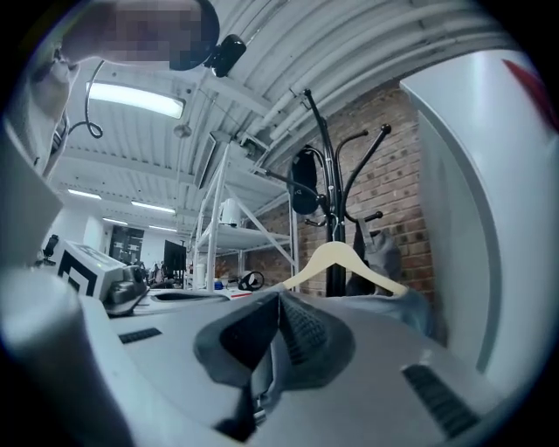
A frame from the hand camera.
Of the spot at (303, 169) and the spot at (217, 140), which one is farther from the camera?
The spot at (217, 140).
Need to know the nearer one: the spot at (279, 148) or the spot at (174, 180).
The spot at (279, 148).
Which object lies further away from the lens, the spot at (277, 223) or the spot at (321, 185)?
The spot at (277, 223).
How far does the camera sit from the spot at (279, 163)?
1.51 m.
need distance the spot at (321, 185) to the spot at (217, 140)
1.32 m.
